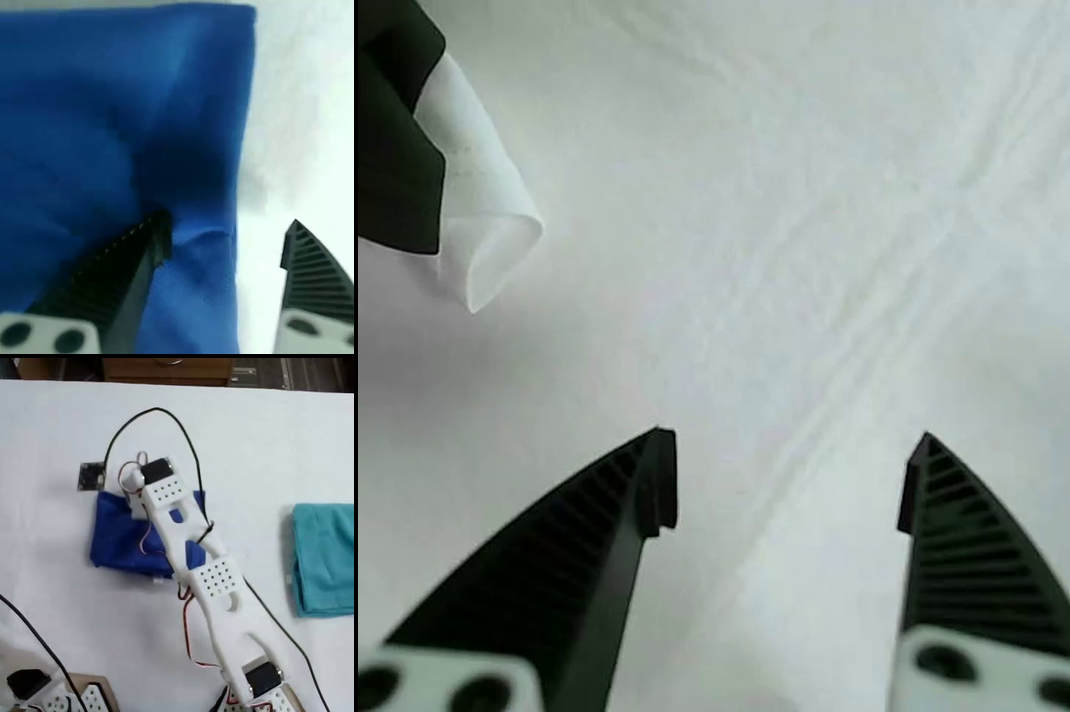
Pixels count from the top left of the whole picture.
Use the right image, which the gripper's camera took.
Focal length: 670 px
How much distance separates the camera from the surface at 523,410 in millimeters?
roughly 214 mm
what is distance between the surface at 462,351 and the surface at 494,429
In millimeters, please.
roughly 28 mm
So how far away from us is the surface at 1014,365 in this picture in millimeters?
roughly 210 mm
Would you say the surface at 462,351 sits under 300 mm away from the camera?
yes
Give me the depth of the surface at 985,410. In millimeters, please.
roughly 215 mm
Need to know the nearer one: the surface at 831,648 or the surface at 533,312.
the surface at 533,312
